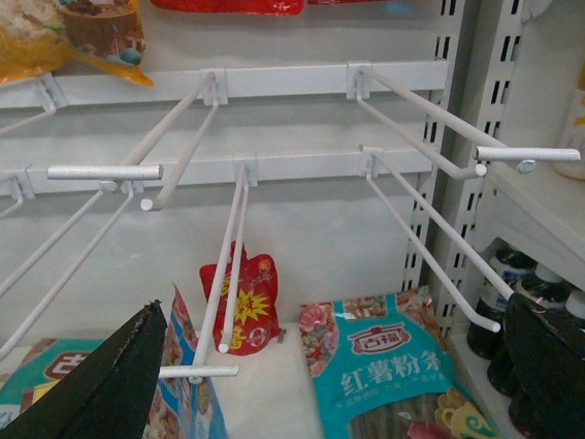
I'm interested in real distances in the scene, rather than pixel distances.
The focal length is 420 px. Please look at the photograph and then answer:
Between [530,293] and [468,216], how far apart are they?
0.13 metres

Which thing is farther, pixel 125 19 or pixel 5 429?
pixel 125 19

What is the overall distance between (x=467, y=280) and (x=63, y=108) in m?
0.59

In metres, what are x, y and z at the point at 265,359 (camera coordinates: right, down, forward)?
(-0.037, 0.197, 0.577)

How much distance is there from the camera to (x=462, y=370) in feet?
2.08

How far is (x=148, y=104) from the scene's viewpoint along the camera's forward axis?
0.45 meters

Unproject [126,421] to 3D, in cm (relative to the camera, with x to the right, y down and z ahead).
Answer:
(-3.3, 4.0, 8.0)

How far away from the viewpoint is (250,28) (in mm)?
427

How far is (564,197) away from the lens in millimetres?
452

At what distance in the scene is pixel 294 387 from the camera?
0.53 metres

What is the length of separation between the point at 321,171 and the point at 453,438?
31.8 centimetres

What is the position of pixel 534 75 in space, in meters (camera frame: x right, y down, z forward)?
(0.285, -0.169, 0.486)

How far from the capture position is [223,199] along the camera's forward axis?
20.71 inches

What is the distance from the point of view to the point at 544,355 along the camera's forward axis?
3.33 inches

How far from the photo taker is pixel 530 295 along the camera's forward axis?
1.641 ft

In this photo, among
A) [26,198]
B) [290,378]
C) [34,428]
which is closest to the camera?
[34,428]

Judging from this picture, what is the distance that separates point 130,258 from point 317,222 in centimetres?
25.4

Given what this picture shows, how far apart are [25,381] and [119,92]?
34.5 cm

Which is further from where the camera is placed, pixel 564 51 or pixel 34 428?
pixel 564 51

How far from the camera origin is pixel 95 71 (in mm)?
420

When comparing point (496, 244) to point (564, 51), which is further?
point (496, 244)

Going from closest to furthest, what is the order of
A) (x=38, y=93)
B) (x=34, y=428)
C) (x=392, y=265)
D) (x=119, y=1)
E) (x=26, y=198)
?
(x=34, y=428)
(x=119, y=1)
(x=38, y=93)
(x=26, y=198)
(x=392, y=265)

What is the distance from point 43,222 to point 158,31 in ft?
0.91
